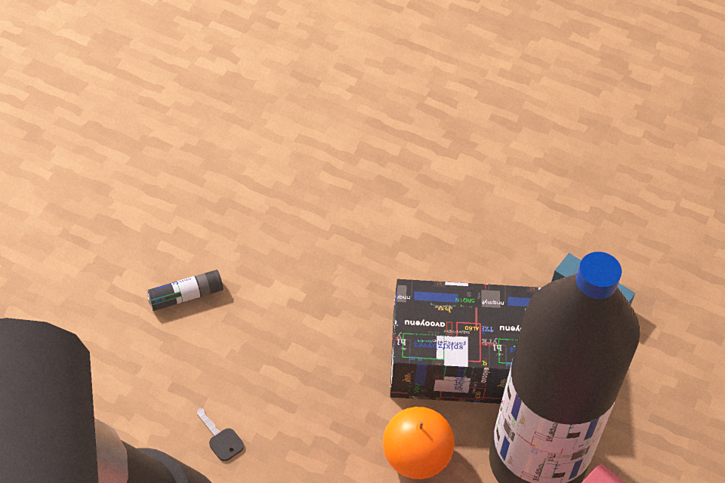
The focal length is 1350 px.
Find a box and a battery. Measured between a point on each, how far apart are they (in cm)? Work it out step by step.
Box: pixel (455, 339), depth ~ 120.3 cm
Battery: pixel (184, 290), depth ~ 127.5 cm
Offset across the image ~ 25.4 cm
Depth offset = 127.5 - 120.3 = 7.2 cm
Distance = sqrt(offset across the image**2 + depth offset**2) = sqrt(25.4**2 + 7.2**2) = 26.4 cm
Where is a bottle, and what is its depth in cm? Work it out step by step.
Pixel: (565, 376)
Edge pixels: (513, 357), (621, 385)
Span in pixels = sqrt((621 - 513)**2 + (385 - 357)**2) = 112 px
Real span ~ 8.4 cm
Distance from the camera = focal length * real span / span in pixels = 1350 * 8.4 / 112 = 101.2 cm
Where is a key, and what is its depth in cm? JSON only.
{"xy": [222, 439], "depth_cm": 120.7}
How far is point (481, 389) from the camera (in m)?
1.220
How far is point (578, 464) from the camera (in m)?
1.132
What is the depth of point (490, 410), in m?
1.237
